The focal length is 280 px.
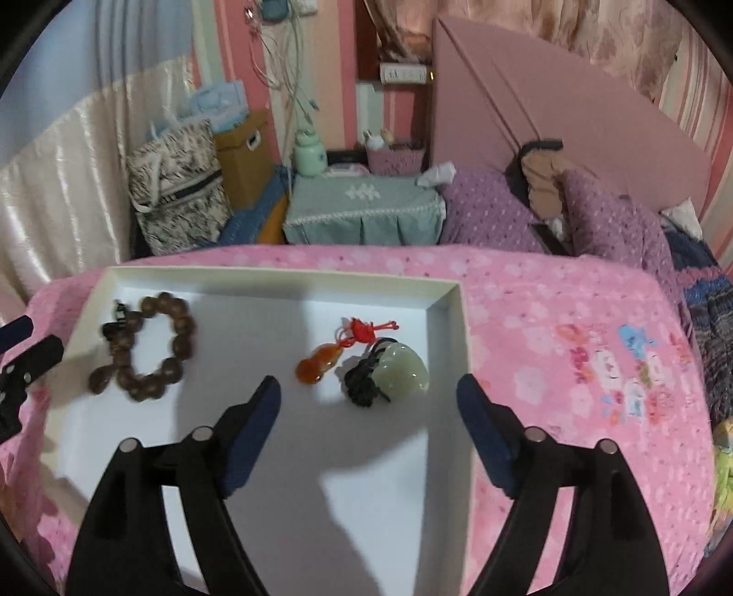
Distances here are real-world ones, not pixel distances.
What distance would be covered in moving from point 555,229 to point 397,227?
1.505 feet

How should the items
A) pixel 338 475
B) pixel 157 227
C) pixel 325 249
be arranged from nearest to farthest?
1. pixel 338 475
2. pixel 325 249
3. pixel 157 227

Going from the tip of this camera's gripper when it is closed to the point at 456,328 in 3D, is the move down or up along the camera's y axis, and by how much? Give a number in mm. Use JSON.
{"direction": "up", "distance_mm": 19}

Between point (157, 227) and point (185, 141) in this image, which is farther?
point (157, 227)

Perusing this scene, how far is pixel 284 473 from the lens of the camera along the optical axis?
140 mm

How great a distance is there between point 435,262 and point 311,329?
0.368 ft

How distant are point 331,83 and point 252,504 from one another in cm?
100.9

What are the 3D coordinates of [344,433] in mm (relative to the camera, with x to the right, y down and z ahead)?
(-14, 79, 156)

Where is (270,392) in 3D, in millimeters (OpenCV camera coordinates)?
(-35, 34, 96)

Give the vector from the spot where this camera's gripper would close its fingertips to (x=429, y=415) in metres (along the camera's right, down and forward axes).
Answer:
(0.037, 0.034, 0.031)

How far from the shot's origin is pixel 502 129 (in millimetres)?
704

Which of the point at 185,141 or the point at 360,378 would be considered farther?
the point at 185,141

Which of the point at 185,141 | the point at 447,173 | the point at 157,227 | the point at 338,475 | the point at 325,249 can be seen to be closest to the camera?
the point at 338,475

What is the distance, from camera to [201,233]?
0.63 meters

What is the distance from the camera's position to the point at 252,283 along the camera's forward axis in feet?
0.65

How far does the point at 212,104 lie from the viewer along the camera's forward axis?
2.094 feet

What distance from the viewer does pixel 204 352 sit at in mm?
184

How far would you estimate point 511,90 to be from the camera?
606 mm

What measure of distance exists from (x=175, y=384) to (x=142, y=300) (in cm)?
8.8

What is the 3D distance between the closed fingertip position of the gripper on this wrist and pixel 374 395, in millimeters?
35

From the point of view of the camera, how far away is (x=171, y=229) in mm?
614

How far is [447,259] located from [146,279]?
276mm

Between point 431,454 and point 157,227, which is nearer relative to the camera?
point 431,454

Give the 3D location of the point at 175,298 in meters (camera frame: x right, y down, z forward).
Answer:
(-0.157, -0.002, 0.193)

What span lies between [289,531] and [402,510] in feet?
0.22

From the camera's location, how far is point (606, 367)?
0.519ft

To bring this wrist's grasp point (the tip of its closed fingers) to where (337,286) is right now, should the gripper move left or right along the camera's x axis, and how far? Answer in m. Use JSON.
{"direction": "left", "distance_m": 0.022}
